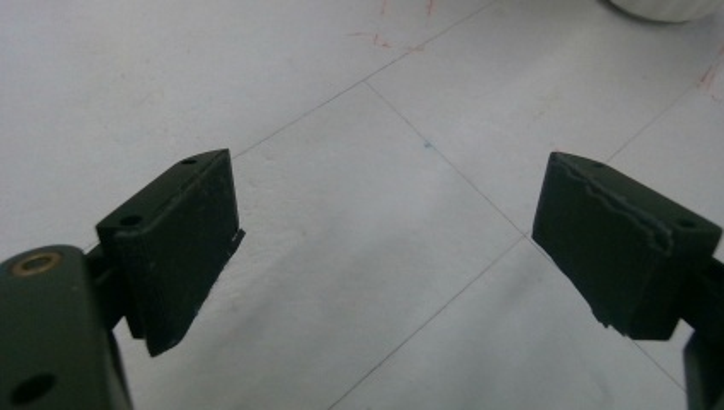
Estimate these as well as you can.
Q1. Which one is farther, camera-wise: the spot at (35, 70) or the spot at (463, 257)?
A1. spot at (35, 70)

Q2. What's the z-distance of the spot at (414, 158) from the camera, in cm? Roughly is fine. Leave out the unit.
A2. 15

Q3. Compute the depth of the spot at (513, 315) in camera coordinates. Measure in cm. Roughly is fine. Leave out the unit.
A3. 12

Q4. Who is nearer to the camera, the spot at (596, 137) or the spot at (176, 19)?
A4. spot at (596, 137)

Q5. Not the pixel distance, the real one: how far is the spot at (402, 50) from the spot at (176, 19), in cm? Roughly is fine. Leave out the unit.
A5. 11

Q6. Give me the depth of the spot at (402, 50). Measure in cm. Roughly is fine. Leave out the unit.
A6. 17

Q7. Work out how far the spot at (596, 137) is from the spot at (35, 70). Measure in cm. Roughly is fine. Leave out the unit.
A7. 24

